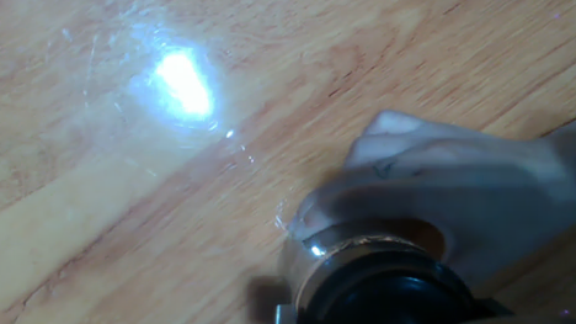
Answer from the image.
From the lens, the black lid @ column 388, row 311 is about 0.175 m away.
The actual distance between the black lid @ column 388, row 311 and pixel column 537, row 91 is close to 0.185 m.
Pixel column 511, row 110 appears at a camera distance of 0.303 m.
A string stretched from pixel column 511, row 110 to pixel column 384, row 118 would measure 0.072 m.
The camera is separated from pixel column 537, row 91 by 0.303 m.
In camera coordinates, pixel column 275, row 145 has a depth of 0.294 m.
